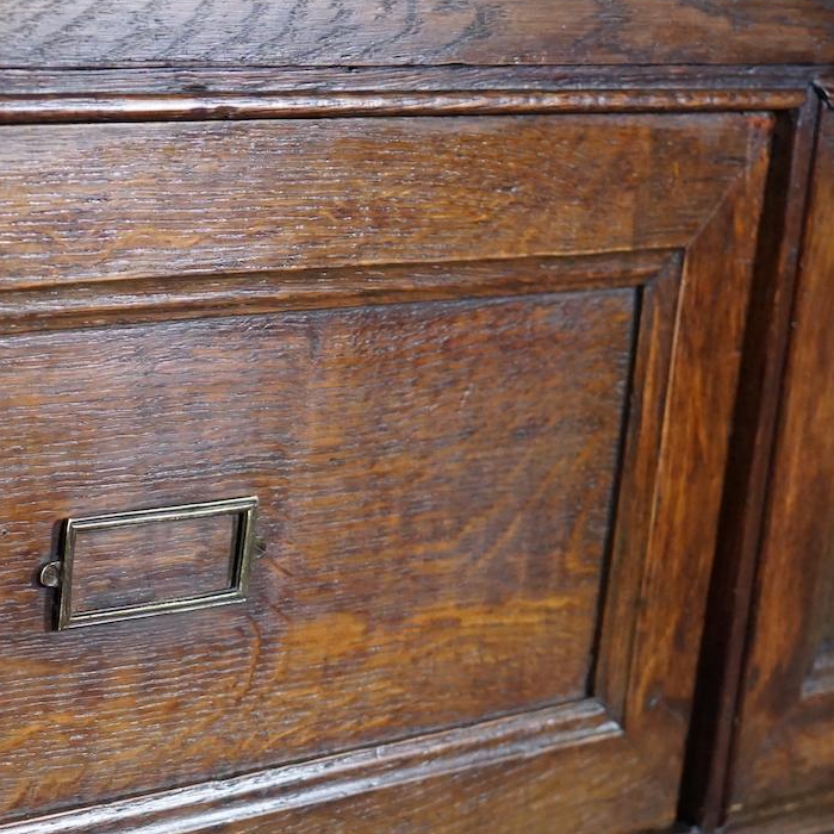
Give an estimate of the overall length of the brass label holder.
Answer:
64 millimeters.
